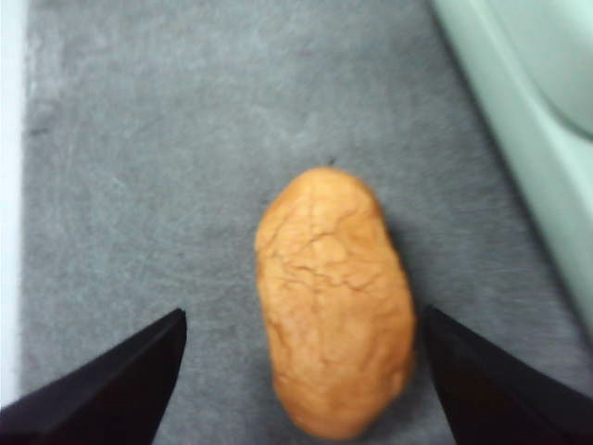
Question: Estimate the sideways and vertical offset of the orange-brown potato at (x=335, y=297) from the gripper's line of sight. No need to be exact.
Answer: That's 1cm to the right and 0cm up.

